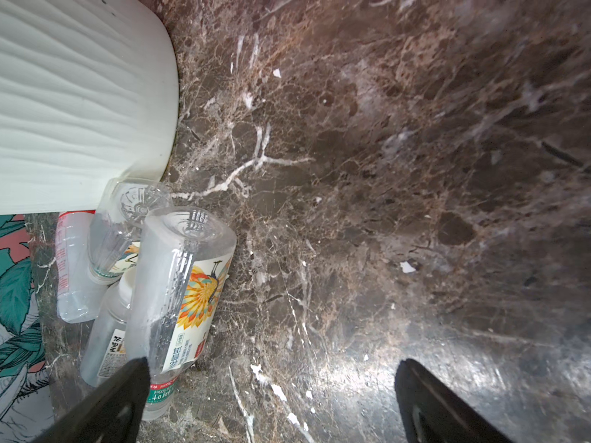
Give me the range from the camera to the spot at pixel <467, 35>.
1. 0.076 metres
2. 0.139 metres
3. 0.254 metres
2. 0.139 metres
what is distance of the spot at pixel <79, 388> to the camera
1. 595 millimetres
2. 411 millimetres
2. 411 millimetres
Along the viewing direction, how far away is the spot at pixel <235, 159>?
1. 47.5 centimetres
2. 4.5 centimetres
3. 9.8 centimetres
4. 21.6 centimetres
4. 21.6 centimetres
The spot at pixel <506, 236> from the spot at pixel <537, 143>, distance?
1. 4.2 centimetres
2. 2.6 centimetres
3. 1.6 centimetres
1. 4.2 centimetres
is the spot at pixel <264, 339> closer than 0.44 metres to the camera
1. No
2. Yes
2. Yes
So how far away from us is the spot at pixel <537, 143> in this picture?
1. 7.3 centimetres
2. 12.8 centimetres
2. 12.8 centimetres
